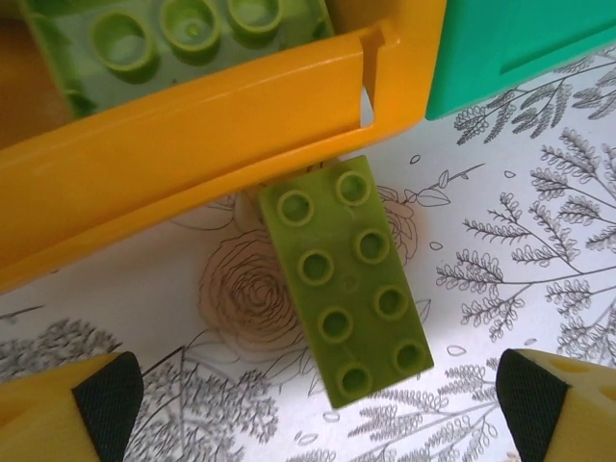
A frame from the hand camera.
Shift needed to aim at the orange-yellow bin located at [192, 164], excluding any forward motion?
(A) left by 3 cm, up by 5 cm
(B) left by 3 cm, down by 5 cm
(C) right by 3 cm, up by 5 cm
(D) right by 3 cm, down by 5 cm

A

up or down in the picture so the gripper points at the lime brick
(A) up
(B) down

A

